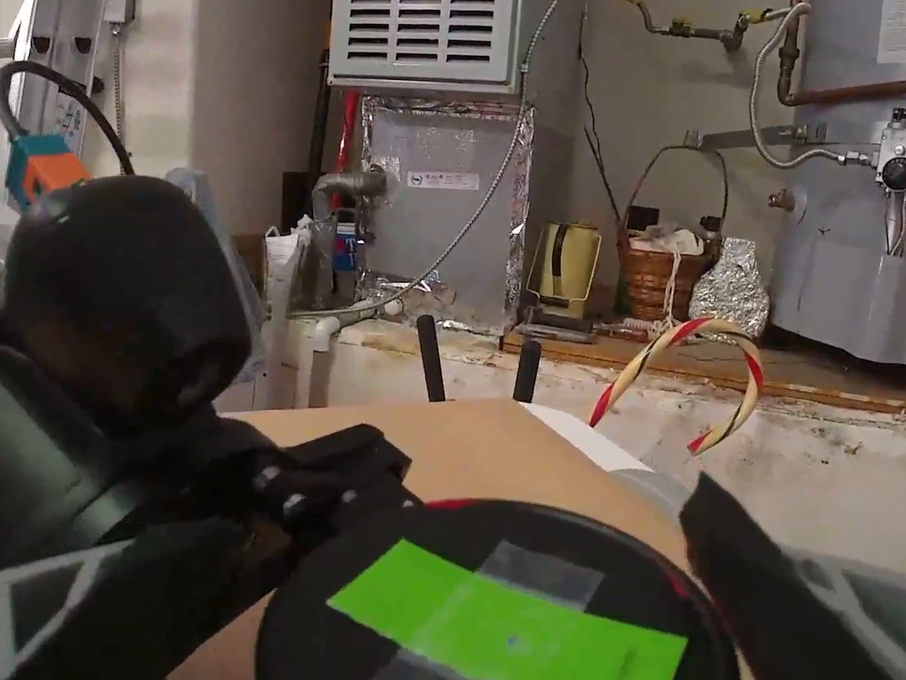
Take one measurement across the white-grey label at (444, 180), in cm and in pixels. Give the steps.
Actual size ≈ 15.5 cm
Endpoints: (405, 178), (479, 182)
Size in pixels = √((479 − 405)² + (182 − 178)²) = 74 px
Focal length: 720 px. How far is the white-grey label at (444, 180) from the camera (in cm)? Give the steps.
Depth = focal length × actual size ÷ size in pixels = 720 × 15.5 ÷ 74 = 150.8 cm
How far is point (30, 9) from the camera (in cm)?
103.2
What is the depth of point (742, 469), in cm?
118.6
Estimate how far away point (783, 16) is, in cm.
130.9
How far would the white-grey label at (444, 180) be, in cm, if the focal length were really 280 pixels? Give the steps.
Depth = focal length × actual size ÷ size in pixels = 280 × 15.5 ÷ 74 = 58.6 cm
